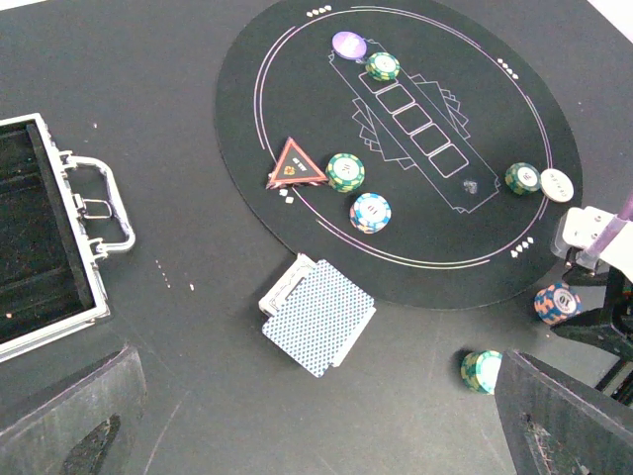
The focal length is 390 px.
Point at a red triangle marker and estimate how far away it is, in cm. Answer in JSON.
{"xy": [295, 168], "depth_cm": 41.8}
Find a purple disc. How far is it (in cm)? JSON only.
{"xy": [350, 47], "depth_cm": 51.3}
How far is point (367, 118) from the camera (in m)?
0.477
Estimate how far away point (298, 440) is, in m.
0.333
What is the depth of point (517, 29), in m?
0.613
